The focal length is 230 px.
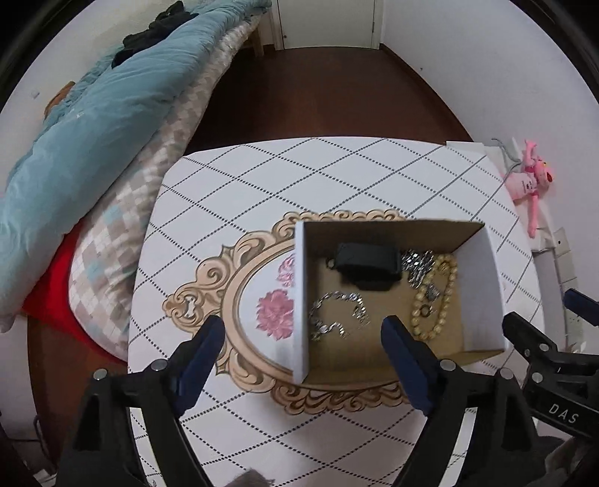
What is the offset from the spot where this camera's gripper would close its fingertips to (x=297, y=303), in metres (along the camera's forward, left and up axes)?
(0.021, 0.002, 0.002)

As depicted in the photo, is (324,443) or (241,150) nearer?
(324,443)

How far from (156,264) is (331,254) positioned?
0.699ft

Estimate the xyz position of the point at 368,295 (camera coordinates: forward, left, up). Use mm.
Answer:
(219, -67, -40)

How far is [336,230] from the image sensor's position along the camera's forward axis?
0.185 m

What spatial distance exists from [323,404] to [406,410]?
0.282ft

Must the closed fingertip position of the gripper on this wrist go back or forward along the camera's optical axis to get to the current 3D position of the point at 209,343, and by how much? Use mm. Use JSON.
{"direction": "back", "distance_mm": 40}

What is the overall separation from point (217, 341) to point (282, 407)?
0.453ft

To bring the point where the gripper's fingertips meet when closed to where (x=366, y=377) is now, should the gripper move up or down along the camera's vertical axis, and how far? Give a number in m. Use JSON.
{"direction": "down", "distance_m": 0.057}

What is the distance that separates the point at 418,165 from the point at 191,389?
34.4 centimetres

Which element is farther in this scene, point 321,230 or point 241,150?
point 241,150

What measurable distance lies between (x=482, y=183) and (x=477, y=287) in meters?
0.199

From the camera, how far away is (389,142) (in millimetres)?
294

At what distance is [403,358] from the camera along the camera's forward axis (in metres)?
0.082

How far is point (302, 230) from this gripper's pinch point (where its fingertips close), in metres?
0.067

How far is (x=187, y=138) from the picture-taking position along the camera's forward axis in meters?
0.398

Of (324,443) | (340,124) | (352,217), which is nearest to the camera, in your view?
(324,443)

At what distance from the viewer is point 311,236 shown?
192 mm

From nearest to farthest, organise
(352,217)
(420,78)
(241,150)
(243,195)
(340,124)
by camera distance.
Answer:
(352,217)
(243,195)
(241,150)
(340,124)
(420,78)

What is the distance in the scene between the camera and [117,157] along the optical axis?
0.255 m

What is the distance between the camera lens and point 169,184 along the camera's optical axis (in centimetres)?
29.4

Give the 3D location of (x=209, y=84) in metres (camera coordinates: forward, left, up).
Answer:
(0.471, 0.256, 0.474)

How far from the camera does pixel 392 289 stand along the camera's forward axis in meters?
0.219

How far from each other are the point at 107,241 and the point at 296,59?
186.2cm

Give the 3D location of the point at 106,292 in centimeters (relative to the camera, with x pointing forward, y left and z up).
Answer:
(23.3, 27.4, -5.3)

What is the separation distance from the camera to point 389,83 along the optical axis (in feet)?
3.660
